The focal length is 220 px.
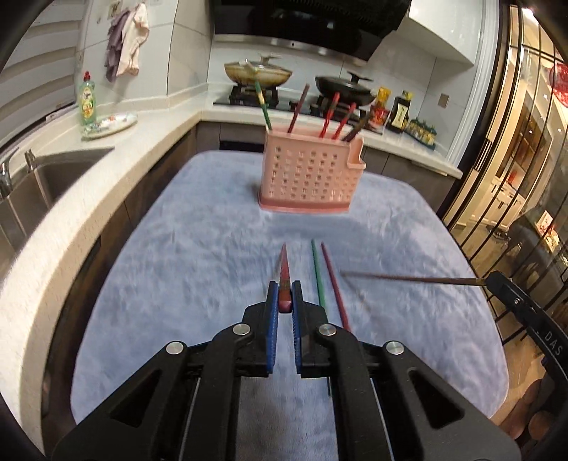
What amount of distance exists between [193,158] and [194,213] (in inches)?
9.29

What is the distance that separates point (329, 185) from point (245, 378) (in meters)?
0.33

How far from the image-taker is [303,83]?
1.10 m

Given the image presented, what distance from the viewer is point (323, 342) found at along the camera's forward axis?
71 mm

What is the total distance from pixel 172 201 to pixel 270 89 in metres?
0.81

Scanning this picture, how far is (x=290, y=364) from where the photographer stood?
206 mm

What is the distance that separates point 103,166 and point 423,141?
1478mm

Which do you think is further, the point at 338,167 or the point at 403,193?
the point at 403,193

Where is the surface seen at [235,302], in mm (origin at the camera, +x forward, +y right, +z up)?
(252, -61, -88)

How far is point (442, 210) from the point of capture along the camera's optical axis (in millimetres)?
1088

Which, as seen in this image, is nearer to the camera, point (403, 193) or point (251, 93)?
point (403, 193)

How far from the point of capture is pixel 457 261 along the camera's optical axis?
0.38 m

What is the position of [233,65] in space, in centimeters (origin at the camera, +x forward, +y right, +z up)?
(71.9, -21.9, 70.2)

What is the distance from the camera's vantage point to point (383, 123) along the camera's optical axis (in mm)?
1107

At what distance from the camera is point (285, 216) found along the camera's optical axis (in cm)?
39.0

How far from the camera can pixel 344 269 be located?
320 mm

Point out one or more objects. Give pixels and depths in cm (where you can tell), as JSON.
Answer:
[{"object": "green chopstick", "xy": [318, 273], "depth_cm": 30.6}, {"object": "stove", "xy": [252, 96]}, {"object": "dish soap bottle", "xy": [87, 99]}, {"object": "pink perforated utensil holder", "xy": [309, 175], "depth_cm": 36.6}, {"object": "dark red chopstick", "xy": [333, 283], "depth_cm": 29.5}, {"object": "blue fleece cloth", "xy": [199, 248], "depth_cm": 30.4}]

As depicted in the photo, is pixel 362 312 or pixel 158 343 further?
pixel 362 312
